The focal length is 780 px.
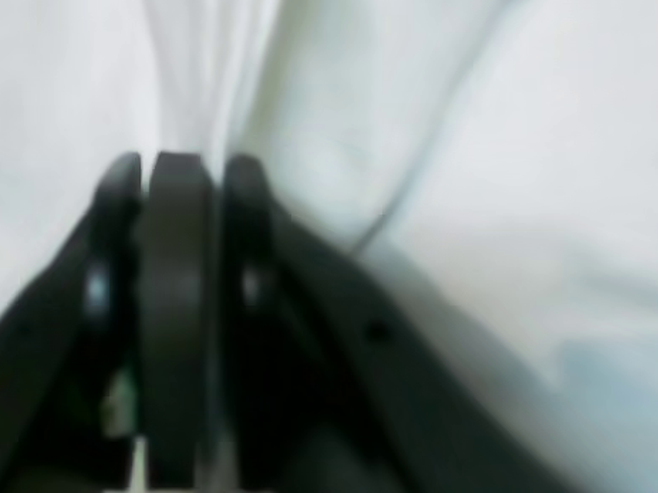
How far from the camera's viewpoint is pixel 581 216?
143 mm

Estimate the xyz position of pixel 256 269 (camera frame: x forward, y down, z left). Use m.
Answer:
(0.093, 0.003, 0.009)

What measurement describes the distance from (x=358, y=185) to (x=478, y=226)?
0.022 metres

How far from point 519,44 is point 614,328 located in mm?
51

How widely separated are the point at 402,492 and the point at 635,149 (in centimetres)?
9.3

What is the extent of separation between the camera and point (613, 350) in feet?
0.467

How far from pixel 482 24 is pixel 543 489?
0.085 metres

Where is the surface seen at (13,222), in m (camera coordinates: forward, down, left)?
(0.191, -0.006, 0.081)

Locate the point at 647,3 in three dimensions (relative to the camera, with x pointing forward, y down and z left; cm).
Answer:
(13.7, -3.9, -5.0)

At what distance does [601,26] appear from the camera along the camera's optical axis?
139 mm

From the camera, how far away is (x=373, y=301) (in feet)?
0.298

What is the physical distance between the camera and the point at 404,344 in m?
0.084

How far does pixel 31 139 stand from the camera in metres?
0.187

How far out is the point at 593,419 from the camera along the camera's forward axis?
5.66 inches

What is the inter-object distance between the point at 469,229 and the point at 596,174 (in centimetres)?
2.3

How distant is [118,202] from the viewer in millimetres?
100

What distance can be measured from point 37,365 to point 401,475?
3.7cm

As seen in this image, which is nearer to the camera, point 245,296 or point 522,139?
point 245,296

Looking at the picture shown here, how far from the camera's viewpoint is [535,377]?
0.145m

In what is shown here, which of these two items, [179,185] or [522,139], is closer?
[179,185]
